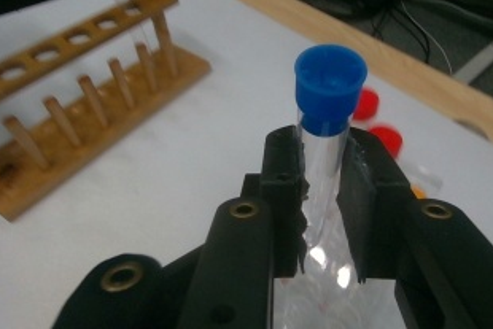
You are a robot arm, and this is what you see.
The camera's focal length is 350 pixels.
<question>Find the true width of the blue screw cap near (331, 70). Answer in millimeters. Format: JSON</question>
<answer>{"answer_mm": 12}</answer>
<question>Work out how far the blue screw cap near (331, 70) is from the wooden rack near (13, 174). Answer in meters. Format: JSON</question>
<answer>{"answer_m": 0.33}</answer>
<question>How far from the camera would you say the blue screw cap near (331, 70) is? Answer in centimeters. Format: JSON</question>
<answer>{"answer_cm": 7}</answer>
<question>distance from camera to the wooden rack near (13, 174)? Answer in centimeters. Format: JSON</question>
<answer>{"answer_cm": 29}</answer>
